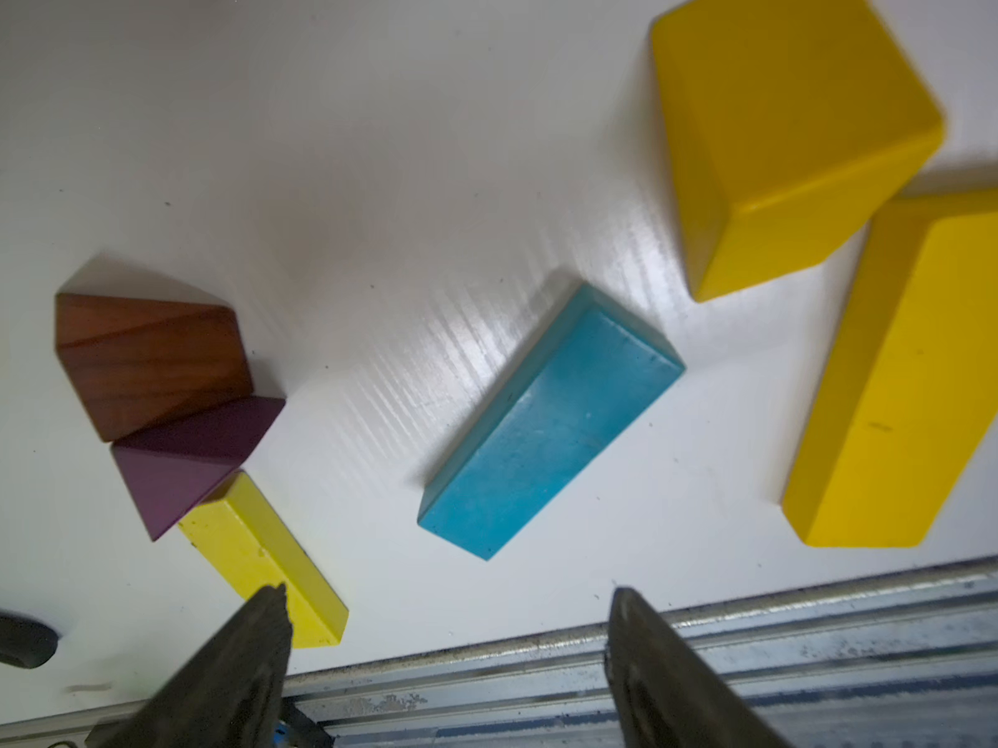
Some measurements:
Operator: How far should I advance the hand so its fingertips are level with the short blue block?
A) 2 centimetres
B) 3 centimetres
C) 1 centimetre
Robot: B)
Operator: Side offset from my fingertips to the short blue block?
A) right 4 centimetres
B) left 4 centimetres
Robot: A)
